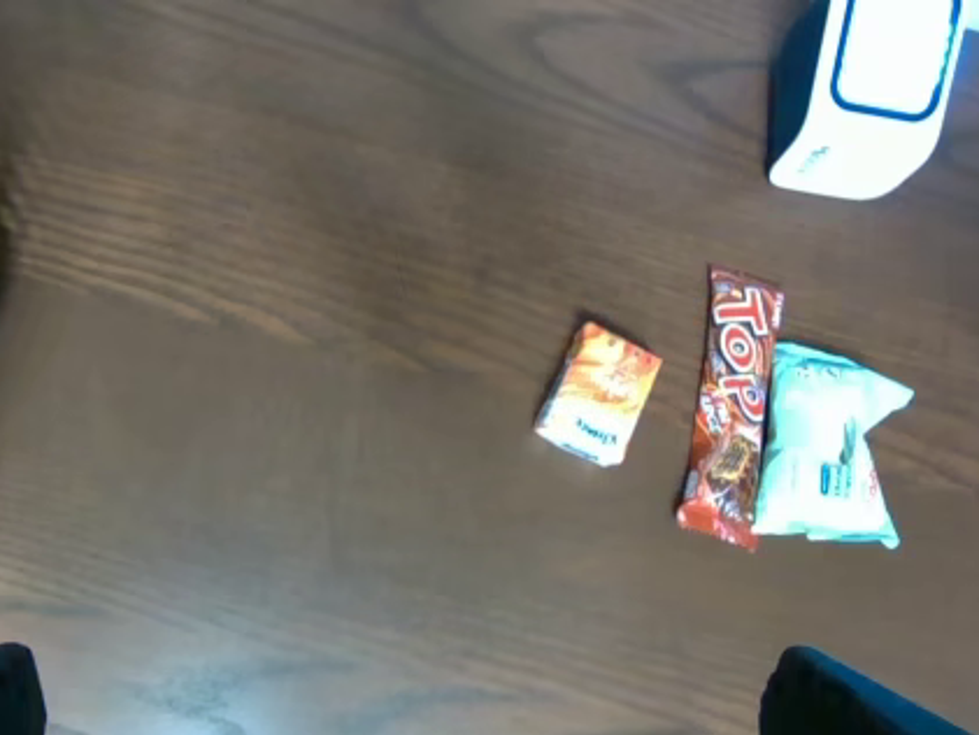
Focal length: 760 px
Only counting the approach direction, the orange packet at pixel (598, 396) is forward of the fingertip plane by 0.35 m.
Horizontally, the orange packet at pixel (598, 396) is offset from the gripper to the right.
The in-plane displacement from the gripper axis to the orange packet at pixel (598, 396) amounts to 0.12 m to the right and 0.12 m down.
